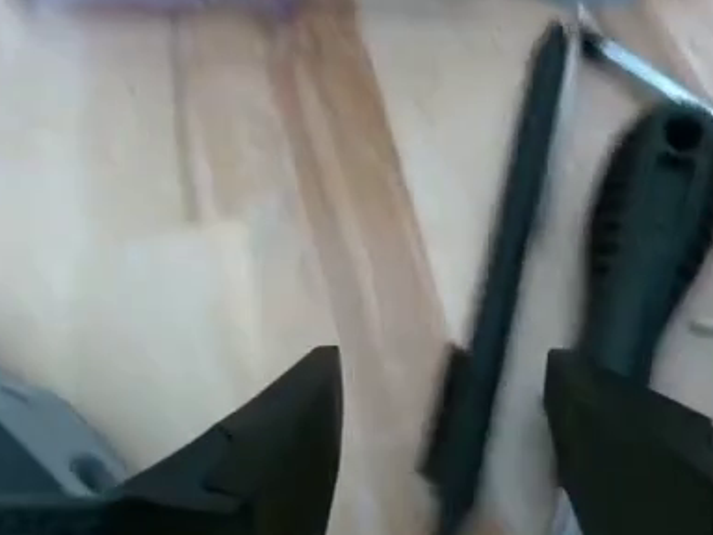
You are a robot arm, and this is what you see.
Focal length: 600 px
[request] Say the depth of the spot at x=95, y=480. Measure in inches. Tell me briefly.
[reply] The spot at x=95, y=480 lies at roughly 4.4 inches from the camera.
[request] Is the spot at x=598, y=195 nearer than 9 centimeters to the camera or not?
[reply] Nope
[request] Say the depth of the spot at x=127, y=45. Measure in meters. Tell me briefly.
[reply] The spot at x=127, y=45 appears at a camera distance of 0.198 meters.
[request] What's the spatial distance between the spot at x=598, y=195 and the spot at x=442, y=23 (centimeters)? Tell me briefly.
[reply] Between the spot at x=598, y=195 and the spot at x=442, y=23, the distance is 8.0 centimeters.
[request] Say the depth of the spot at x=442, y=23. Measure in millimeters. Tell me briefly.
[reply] The spot at x=442, y=23 sits 185 millimeters from the camera.
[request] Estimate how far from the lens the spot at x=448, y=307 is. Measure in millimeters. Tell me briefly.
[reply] The spot at x=448, y=307 lies at roughly 143 millimeters from the camera.
